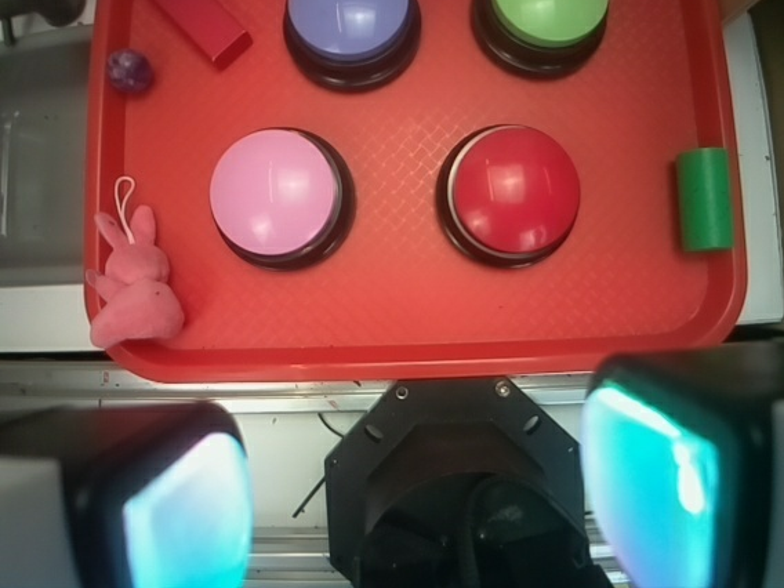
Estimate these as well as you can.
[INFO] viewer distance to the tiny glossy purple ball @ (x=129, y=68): 261 mm
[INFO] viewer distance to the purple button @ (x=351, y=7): 255 mm
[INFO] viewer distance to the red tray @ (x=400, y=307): 283 mm
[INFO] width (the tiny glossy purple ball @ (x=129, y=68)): 25 mm
